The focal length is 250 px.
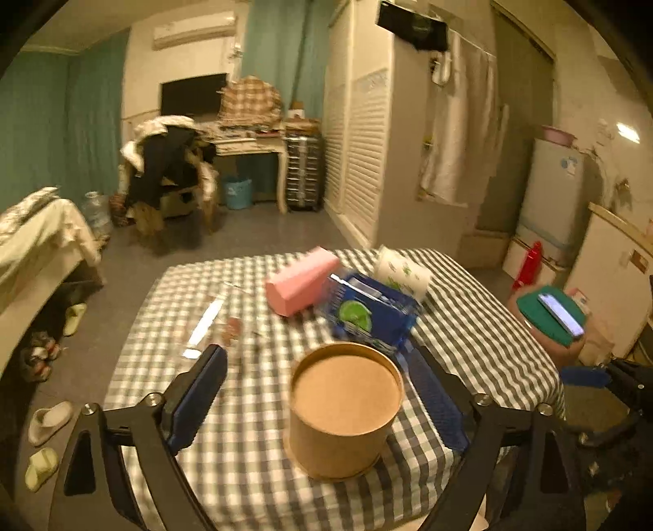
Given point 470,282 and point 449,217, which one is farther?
point 449,217

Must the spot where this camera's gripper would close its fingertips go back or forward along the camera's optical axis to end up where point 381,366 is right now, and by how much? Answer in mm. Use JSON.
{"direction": "forward", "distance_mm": 33}

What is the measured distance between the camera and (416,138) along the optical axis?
1008mm

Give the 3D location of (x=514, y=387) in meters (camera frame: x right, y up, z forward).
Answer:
(0.241, -0.131, 0.216)

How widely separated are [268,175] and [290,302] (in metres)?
2.355

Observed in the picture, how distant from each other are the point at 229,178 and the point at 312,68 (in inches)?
56.91

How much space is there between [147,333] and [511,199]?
6.667 feet

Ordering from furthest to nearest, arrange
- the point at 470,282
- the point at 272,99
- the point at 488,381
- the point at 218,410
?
the point at 272,99 > the point at 470,282 > the point at 488,381 > the point at 218,410

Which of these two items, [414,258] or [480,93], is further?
[480,93]

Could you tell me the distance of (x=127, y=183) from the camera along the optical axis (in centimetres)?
130.2

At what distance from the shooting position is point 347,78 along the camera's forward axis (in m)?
1.428

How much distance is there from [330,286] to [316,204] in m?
2.137

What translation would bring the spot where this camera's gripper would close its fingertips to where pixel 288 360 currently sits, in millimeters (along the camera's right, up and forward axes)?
(-31, -54, 135)

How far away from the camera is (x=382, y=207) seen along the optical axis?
118.0cm

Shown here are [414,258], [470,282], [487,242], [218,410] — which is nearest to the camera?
[218,410]

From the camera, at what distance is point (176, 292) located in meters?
0.356

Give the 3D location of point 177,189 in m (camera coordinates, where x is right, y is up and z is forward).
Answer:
(-0.942, 0.607, 1.433)

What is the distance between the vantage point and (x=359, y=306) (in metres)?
0.266

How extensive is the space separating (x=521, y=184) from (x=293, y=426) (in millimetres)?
2024

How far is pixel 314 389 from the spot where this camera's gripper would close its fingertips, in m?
0.039

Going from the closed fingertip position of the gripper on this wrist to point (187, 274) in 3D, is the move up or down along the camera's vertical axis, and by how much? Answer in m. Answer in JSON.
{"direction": "up", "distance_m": 0.044}

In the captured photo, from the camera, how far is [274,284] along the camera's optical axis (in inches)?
11.94

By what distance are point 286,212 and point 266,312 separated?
2083 mm

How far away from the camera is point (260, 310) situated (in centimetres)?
33.5

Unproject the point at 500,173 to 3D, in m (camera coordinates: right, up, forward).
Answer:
(1.205, 0.695, 1.216)

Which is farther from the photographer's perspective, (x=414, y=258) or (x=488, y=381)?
(x=414, y=258)

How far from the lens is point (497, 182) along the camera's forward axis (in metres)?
1.251
